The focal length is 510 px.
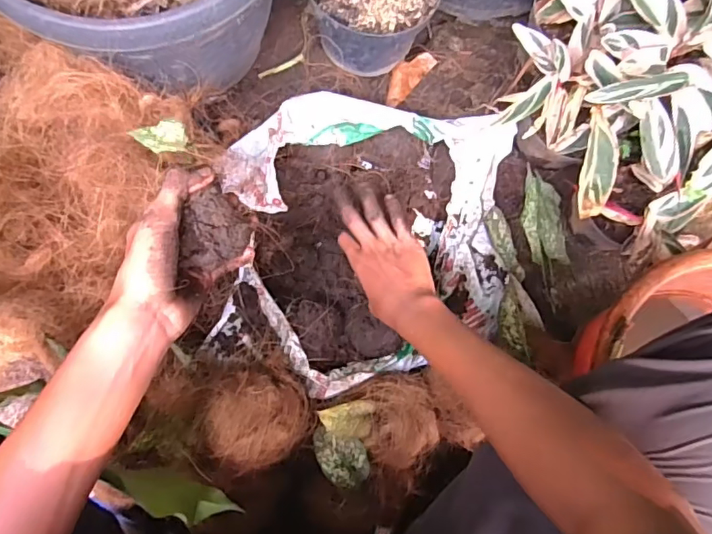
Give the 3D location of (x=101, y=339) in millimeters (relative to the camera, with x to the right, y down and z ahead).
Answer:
(-164, 46, 332)

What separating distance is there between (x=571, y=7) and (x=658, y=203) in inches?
9.82

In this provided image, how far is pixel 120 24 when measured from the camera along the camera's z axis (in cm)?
46.5

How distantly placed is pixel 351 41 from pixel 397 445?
0.49m

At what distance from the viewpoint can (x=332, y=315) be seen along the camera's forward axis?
613 mm

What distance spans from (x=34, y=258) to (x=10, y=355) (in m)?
0.19

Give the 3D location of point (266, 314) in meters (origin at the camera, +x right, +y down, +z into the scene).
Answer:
(-0.110, 0.057, 0.628)

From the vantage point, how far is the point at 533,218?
69.4cm

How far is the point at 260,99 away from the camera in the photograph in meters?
0.72

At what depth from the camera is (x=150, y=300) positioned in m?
0.35

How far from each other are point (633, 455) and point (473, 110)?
50.6 centimetres

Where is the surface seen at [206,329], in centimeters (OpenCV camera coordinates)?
(-18.4, 7.7, 63.6)

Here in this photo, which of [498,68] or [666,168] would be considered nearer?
[666,168]

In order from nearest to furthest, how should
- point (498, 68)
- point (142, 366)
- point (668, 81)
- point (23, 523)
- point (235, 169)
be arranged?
1. point (23, 523)
2. point (142, 366)
3. point (668, 81)
4. point (235, 169)
5. point (498, 68)

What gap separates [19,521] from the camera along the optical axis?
0.29 metres

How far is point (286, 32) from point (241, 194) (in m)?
0.28

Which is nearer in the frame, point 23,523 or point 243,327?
point 23,523

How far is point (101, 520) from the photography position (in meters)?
0.43

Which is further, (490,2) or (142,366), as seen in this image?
(490,2)

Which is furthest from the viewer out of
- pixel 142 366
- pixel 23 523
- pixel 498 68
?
pixel 498 68

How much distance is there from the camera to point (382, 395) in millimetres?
556

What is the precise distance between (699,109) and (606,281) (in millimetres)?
235

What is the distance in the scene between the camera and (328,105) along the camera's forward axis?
0.61m
